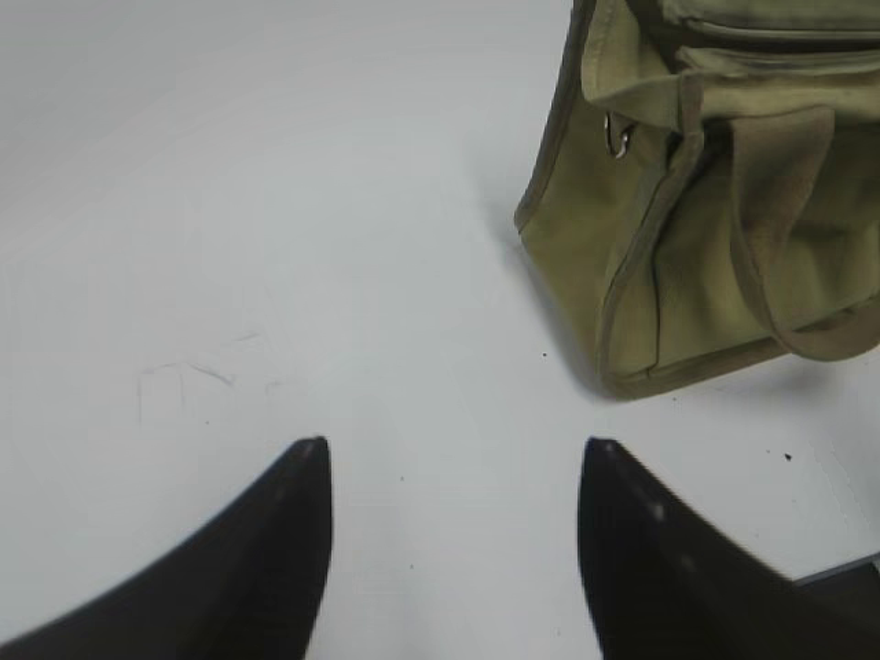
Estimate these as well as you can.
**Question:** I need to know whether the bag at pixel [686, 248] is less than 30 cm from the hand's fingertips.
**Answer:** yes

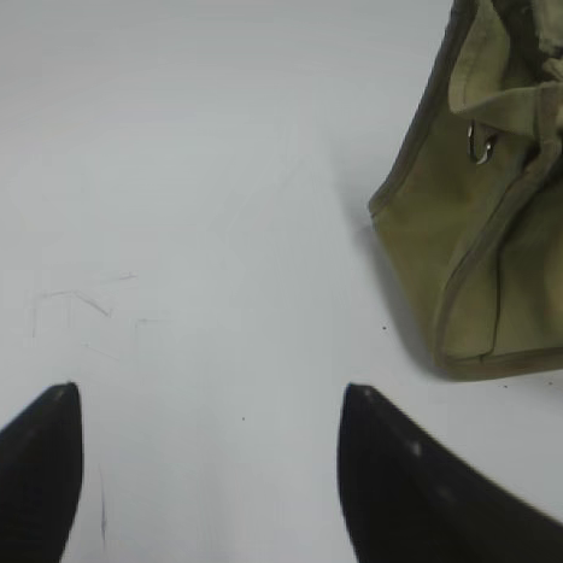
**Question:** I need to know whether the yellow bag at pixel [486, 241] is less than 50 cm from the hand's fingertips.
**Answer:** yes

